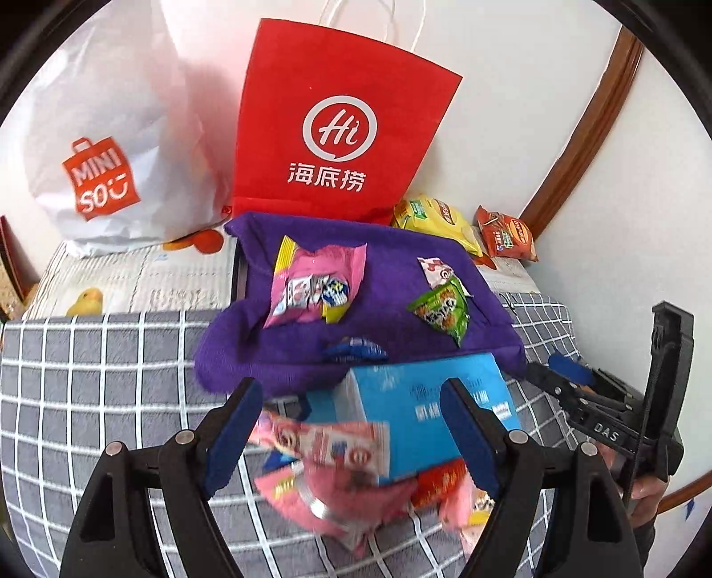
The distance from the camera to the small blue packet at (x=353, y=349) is 22 cm.
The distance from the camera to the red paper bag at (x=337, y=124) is 25 cm.
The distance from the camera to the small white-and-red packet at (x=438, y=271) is 36 cm.
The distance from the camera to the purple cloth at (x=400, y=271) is 36 cm.
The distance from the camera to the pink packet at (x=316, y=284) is 24 cm.
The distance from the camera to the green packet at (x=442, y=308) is 29 cm.
